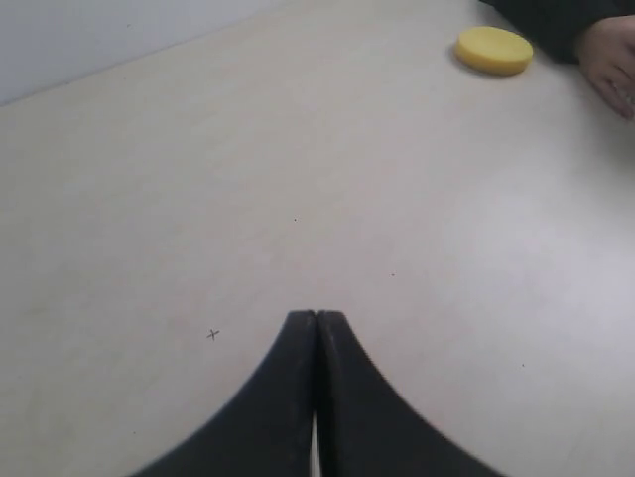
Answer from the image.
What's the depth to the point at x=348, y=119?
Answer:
22.3 inches
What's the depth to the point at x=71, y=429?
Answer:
12.5 inches
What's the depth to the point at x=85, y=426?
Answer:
12.5 inches
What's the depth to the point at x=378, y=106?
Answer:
23.2 inches
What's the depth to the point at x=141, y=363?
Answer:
13.8 inches
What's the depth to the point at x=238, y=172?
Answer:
19.6 inches
